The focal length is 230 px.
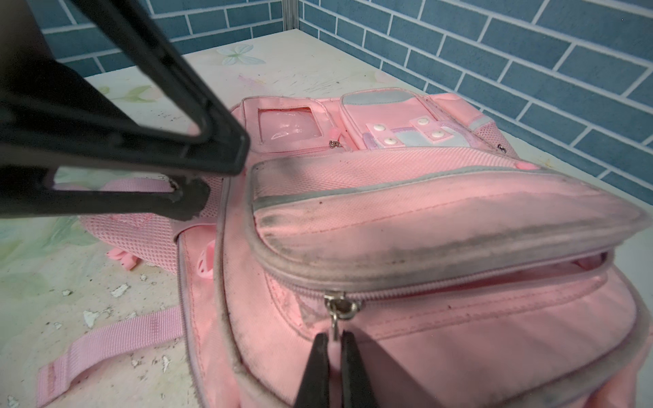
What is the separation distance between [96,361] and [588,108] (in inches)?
25.84

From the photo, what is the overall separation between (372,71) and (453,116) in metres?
0.30

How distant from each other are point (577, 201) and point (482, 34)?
416 mm

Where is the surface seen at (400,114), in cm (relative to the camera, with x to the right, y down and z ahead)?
(8.6, -11.6, 28.9)

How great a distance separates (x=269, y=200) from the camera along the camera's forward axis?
132 mm

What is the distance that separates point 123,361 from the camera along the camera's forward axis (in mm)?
175

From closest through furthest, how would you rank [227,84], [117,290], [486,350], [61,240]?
[486,350]
[117,290]
[61,240]
[227,84]

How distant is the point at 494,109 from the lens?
44.1 cm

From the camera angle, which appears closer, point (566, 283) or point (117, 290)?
point (566, 283)

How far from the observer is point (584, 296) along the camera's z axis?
11.4 cm

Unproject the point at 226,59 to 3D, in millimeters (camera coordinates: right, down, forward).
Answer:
(-225, -306, 487)

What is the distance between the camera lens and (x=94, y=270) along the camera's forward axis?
212 millimetres

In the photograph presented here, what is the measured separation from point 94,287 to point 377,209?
25.6 cm

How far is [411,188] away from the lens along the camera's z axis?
138 millimetres

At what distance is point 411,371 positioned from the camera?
0.09m

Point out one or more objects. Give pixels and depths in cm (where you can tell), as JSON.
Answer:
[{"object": "strap", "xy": [105, 339], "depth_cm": 18.1}, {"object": "little", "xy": [547, 271]}]

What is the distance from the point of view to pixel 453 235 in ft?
0.36

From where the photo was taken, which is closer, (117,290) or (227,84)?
(117,290)
